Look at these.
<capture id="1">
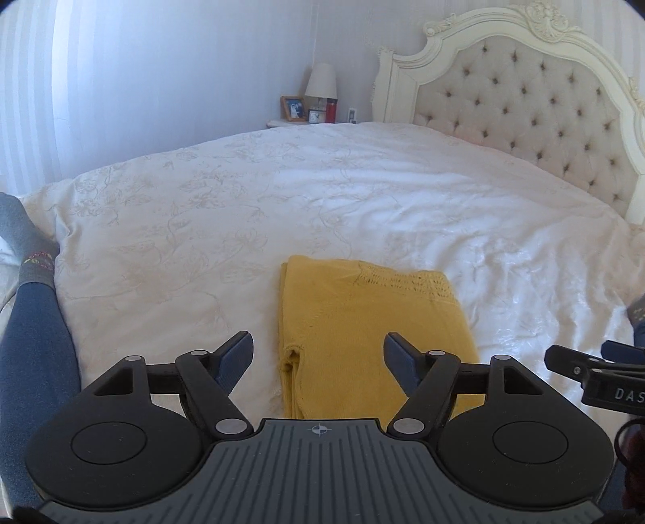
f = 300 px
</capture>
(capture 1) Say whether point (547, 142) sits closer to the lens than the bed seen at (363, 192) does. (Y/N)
N.
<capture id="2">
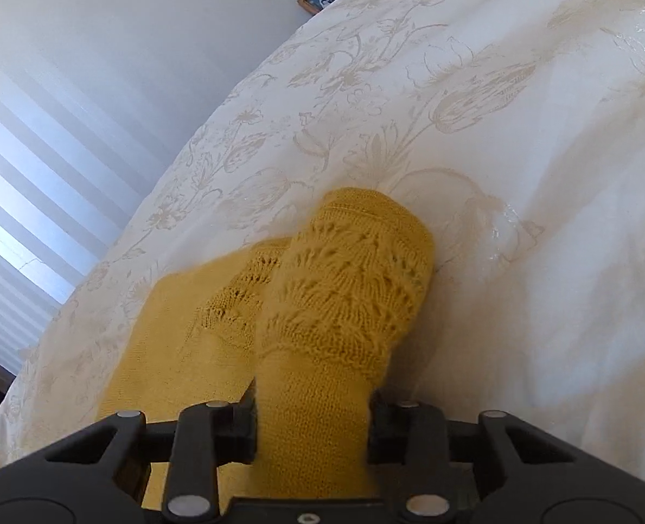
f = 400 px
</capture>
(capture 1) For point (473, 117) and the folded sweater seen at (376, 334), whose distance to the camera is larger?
Point (473, 117).
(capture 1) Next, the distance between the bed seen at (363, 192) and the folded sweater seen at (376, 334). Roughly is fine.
362mm.
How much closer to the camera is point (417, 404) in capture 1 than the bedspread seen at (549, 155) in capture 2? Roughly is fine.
65mm.
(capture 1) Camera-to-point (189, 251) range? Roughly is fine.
350mm.
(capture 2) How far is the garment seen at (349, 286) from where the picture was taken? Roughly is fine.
114mm.
